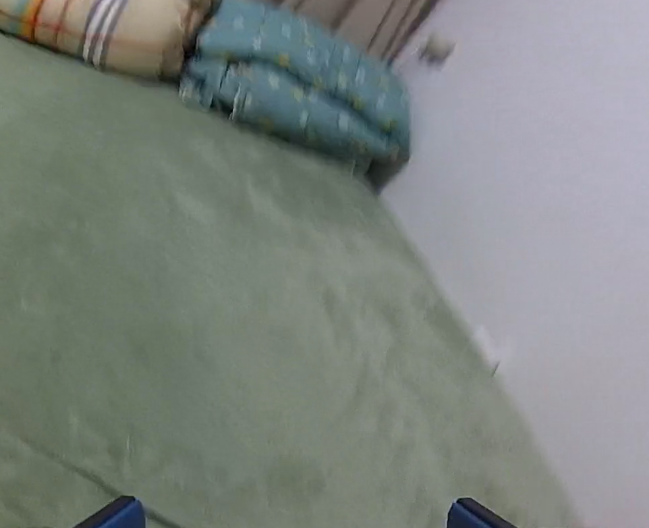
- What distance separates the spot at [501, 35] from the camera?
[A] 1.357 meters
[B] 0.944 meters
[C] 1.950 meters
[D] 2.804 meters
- A
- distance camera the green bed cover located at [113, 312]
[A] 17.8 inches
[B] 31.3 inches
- A
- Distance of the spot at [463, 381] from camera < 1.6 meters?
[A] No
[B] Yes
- B
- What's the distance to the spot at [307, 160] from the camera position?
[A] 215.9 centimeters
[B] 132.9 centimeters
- B
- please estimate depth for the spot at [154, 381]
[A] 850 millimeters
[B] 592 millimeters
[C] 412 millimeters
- C
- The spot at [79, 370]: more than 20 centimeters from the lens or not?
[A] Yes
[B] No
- A
